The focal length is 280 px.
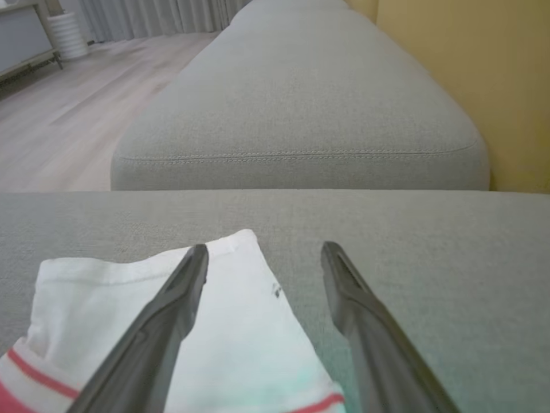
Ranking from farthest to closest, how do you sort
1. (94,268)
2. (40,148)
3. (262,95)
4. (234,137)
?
(40,148) → (262,95) → (234,137) → (94,268)

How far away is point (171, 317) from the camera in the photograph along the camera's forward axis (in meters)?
0.072

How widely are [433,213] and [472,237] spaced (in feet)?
0.111

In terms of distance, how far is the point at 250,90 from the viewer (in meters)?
0.472

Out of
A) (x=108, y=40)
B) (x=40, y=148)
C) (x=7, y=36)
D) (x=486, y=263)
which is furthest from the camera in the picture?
(x=108, y=40)

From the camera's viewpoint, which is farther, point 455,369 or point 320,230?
point 320,230

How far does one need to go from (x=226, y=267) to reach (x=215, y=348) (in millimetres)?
51

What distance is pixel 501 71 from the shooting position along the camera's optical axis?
412 mm

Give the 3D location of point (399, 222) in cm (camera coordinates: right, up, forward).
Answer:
(9.1, -1.2, 21.1)

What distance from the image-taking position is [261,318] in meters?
0.140

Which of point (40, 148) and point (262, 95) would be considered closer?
point (262, 95)

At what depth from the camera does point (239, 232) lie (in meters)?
0.195

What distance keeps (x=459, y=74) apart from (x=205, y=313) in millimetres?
592

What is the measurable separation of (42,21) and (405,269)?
10.352 feet

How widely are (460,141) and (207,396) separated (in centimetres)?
41.1

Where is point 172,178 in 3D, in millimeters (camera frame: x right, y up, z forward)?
(-143, 39, 390)

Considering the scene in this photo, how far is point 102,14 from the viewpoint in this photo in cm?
302.9

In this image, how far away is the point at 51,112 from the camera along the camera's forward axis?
1565 mm

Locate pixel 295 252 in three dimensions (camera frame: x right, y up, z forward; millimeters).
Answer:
(13, -30, 186)

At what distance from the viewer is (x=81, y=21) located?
115.39 inches

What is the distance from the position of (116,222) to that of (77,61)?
321.8cm

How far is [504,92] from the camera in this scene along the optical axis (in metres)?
0.403
